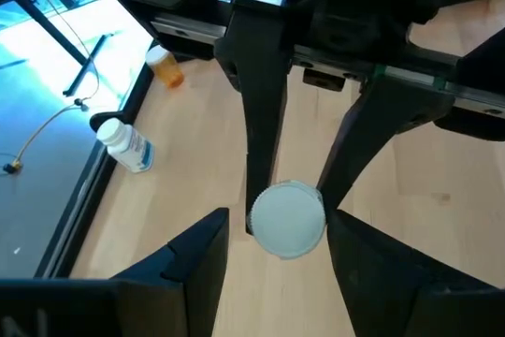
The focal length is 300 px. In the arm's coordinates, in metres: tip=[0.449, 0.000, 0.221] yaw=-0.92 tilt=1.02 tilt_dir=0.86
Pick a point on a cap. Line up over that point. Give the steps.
Cap: pixel (288, 218)
Where the gripper would land: (280, 224)
Offset right in the image ≈ 0.003 m
Offset up in the image ≈ 0.003 m
Image right, in the arm's axes = (cos(yaw), sin(yaw)) = (cos(-0.92), sin(-0.92)) = (0.606, -0.796)
Image up, in the arm's axes = (-sin(yaw), cos(yaw)) = (0.796, 0.606)
Move = offset right × image right + offset up × image up = 0.003 × (0.606, -0.796) + 0.003 × (0.796, 0.606) = (0.004, -0.001) m
Goal = tip + move = (0.449, 0.000) + (0.004, -0.001) = (0.453, -0.001) m
Distance to move = √(0.004² + (-0.001)²) = 0.004 m
Lined up already (within 0.02 m)? 0.004 < 0.02, so yes
